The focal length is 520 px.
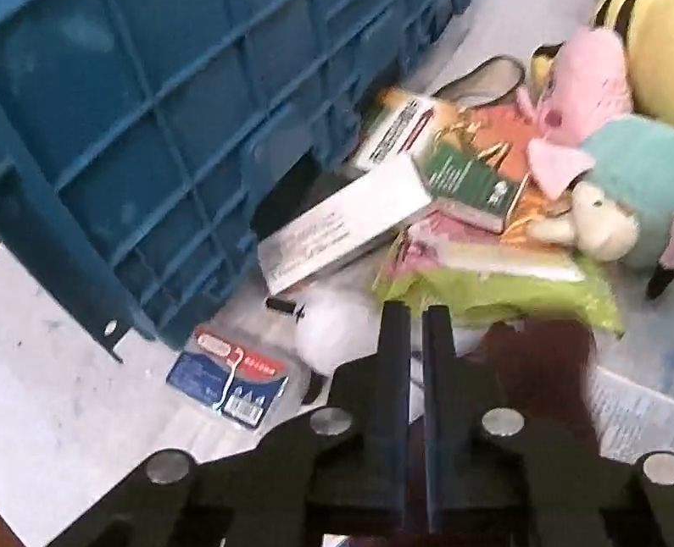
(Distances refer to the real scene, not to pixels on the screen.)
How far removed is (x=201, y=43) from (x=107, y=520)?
0.200m

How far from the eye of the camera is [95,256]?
0.696ft

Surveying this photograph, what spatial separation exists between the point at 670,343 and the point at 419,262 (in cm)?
19.4

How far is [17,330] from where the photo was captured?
0.413 meters

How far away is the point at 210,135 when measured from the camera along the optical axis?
0.797ft

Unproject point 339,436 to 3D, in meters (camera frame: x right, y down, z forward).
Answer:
(0.000, 0.027, 0.083)

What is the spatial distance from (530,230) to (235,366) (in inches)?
8.16

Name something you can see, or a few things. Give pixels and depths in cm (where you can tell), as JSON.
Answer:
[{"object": "floss pack", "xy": [231, 376], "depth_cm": 32.6}, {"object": "green packet", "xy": [498, 291], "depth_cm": 29.2}, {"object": "dark maroon cloth", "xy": [540, 367]}, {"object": "blue plastic crate", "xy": [175, 54], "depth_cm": 20.1}]

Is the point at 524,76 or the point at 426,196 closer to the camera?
the point at 426,196

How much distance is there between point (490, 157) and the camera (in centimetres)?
34.9

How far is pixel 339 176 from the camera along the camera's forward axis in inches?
15.09

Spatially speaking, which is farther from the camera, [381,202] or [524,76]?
[524,76]

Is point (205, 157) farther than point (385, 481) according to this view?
Yes

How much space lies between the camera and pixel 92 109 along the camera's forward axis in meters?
0.180

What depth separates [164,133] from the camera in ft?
0.707

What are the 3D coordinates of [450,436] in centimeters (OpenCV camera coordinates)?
(1.8, 2.7, 8.2)

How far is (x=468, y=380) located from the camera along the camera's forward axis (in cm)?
9.4

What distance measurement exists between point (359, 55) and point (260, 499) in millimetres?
305
